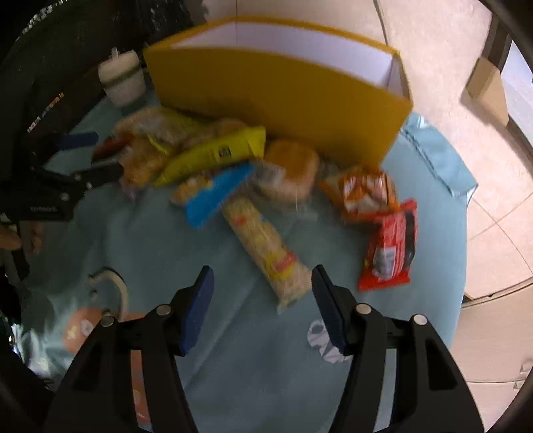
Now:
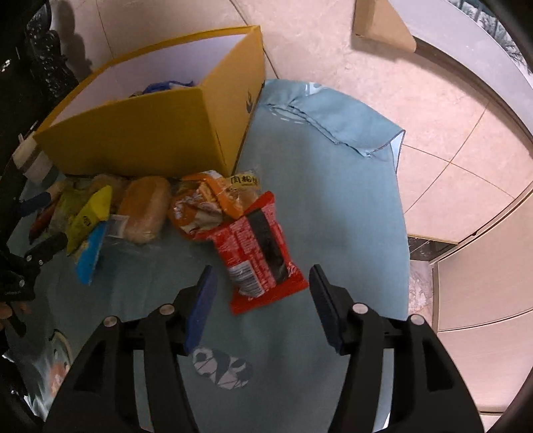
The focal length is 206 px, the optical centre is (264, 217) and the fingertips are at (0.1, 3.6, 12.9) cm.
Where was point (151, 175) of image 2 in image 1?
[299, 142]
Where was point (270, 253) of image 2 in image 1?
[408, 247]
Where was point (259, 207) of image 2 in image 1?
[410, 209]
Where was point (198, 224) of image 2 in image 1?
[359, 205]
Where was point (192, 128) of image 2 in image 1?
[376, 126]
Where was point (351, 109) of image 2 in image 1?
[448, 153]
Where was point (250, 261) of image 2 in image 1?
[396, 249]
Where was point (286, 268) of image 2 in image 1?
[409, 263]
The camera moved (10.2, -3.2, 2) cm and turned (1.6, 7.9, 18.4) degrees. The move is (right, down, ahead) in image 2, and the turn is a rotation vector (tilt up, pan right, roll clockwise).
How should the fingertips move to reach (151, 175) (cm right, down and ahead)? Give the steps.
Same point in image 1: (299, 142)
Lens distortion: too large to triangulate
Estimated depth ≈ 19.8 cm
Right of the camera ≈ -12.5 cm
Down from the camera ≈ -4.7 cm
Offset = (right, down, depth) - fingertips = (-12.5, -4.7, 19.8) - (0.1, 3.6, 12.9) = (-12.6, -8.3, 6.9) cm
Is that point where the fingertips would close? no
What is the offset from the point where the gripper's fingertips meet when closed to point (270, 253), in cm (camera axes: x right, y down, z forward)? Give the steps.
Same point in image 1: (408, 247)
Lens distortion: too large to triangulate
Estimated depth ≈ 14.0 cm
Right of the camera = (x - centre x) · depth / focal length = (270 - 264) · 14.0 / 206 = 0.4 cm
Down from the camera = (y - centre y) · depth / focal length = (253 - 217) · 14.0 / 206 = 2.4 cm
Offset = (right, down, depth) - fingertips = (0.4, 2.4, 14.0) - (0.1, 3.6, 12.9) = (0.3, -1.2, 1.1) cm
Is that point where the fingertips would close? maybe
